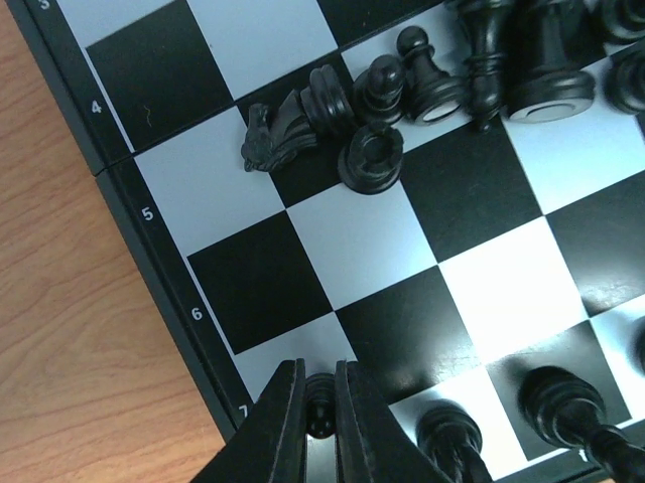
Query: i need the depth for pixel [225, 370]
Result: 4.5 inches
Query: does pixel [626, 416] exceed 8 inches in distance from the camera
Result: No
Query: Please give distance of pixel [625, 376] from pixel [225, 370].
Result: 4.4 inches
